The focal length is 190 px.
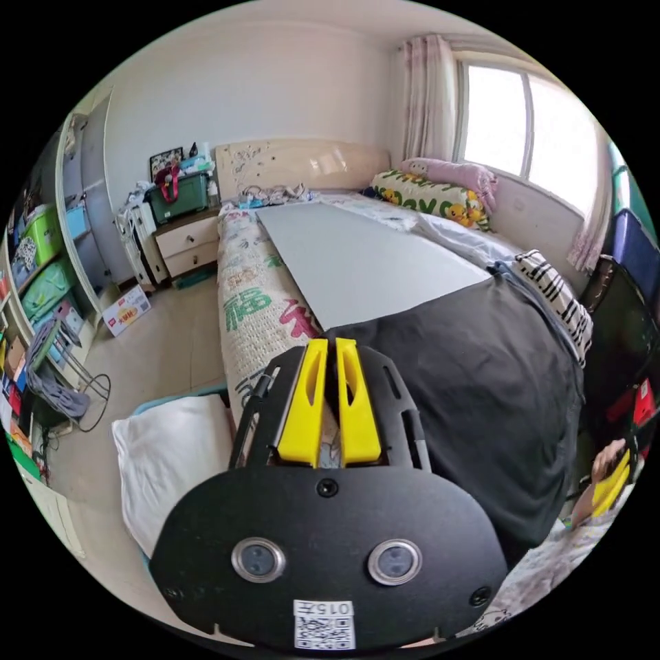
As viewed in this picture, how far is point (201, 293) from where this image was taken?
52.64 inches

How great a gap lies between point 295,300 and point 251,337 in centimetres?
11.2

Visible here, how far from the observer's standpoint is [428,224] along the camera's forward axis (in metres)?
0.673

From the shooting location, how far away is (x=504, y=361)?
0.230m

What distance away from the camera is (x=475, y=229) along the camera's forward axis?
1165 millimetres

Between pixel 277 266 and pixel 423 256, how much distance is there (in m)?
0.413

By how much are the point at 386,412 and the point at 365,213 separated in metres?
1.231

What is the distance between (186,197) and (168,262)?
0.594m

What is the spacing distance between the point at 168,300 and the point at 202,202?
91.3 cm

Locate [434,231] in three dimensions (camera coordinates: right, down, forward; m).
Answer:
(0.426, -0.432, 0.661)

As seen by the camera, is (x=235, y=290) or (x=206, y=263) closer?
(x=235, y=290)

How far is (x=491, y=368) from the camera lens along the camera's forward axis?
8.82 inches

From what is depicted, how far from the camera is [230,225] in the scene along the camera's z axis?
88.8 cm

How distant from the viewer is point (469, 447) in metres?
0.156

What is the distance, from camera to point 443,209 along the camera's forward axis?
1116 mm

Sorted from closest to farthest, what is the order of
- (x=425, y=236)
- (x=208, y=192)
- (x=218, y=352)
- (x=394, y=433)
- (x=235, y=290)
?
(x=394, y=433) < (x=235, y=290) < (x=425, y=236) < (x=218, y=352) < (x=208, y=192)

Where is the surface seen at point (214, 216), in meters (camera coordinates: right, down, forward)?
(-0.921, -0.932, 1.171)

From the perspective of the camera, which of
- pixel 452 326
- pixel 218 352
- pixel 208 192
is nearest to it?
pixel 452 326

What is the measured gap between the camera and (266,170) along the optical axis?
4.876 feet

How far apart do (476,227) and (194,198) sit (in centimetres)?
242.3

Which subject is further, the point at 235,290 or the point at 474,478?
the point at 235,290

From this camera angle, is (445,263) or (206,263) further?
(206,263)

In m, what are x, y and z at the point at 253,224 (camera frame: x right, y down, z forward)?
(-0.402, -0.572, 0.845)
